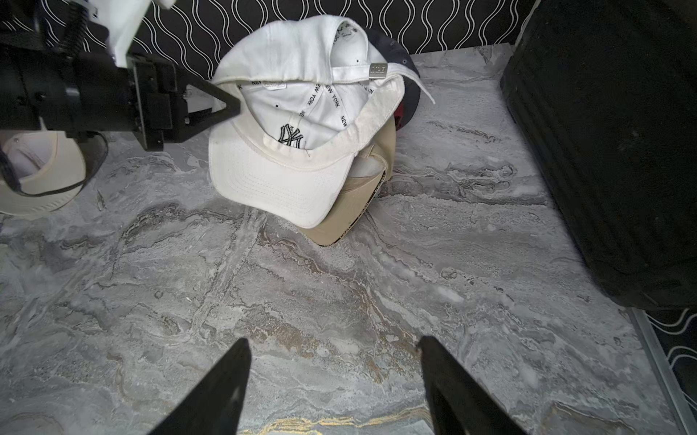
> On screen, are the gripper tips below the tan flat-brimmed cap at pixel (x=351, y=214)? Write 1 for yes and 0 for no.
1
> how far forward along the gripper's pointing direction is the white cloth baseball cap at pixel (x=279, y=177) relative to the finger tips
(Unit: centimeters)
23.0 centimeters
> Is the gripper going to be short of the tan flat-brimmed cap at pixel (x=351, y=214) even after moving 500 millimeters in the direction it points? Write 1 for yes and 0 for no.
0
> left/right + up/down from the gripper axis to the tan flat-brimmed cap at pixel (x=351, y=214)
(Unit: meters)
right by 0.015 meters / down by 0.057 meters
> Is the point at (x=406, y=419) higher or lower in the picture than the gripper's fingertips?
lower
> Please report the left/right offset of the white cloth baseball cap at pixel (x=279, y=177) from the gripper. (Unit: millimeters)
left by 76 millimeters
